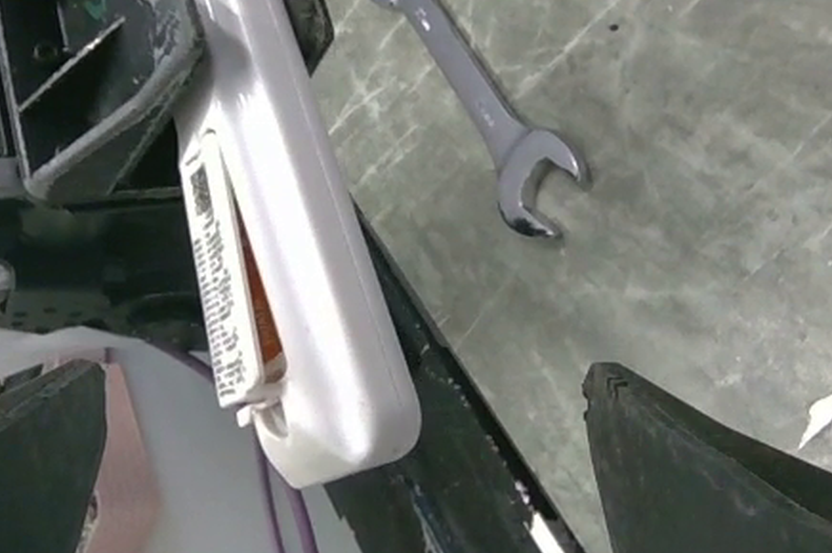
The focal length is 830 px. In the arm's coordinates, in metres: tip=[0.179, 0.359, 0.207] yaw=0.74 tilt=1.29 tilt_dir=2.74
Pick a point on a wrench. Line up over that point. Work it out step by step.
Wrench: pixel (523, 147)
Where the gripper would land: (386, 378)
Error right in the picture ≈ -0.128 m (measured parallel to the ground, though from here the point appears right of the landing spot)
Error up in the picture ≈ 0.118 m
Picture right, in the arm's axes = (cos(yaw), sin(yaw)) = (cos(0.74), sin(0.74)) = (0.738, 0.674)
Picture up, in the arm's axes = (-sin(yaw), cos(yaw)) = (-0.674, 0.738)
Move = error right * picture right + error up * picture up = -0.128 * (0.738, 0.674) + 0.118 * (-0.674, 0.738) = (-0.174, 0.001) m
Goal = tip + move = (0.179, 0.359) + (-0.174, 0.001) = (0.005, 0.360) m
Length of the move = sqrt((-0.174)^2 + 0.001^2) = 0.174 m
Lined up before the move (within 0.02 m)? 0.174 >= 0.02, so no
